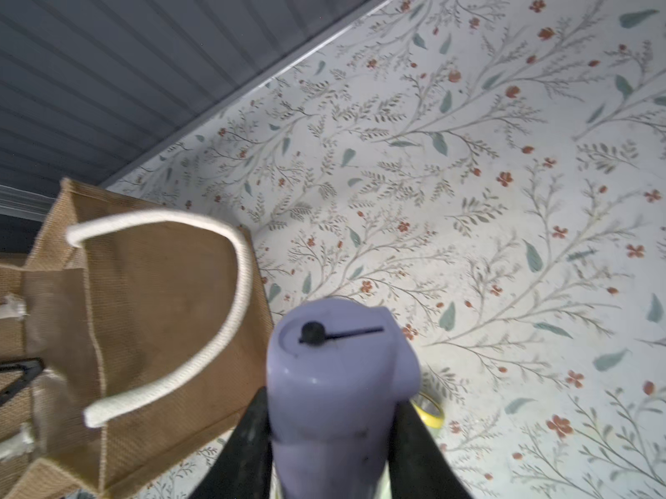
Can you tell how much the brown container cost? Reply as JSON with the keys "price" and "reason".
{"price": null, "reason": "I can't tell the price from a photo"}
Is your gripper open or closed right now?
Partly open, around an object
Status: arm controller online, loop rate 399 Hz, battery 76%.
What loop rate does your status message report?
The reported loop rate is 399 Hz.
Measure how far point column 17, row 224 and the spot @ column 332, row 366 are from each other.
About 38.5 inches.
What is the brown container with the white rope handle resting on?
A white floral-patterned surface
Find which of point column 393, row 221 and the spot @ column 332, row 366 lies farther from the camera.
Point column 393, row 221.
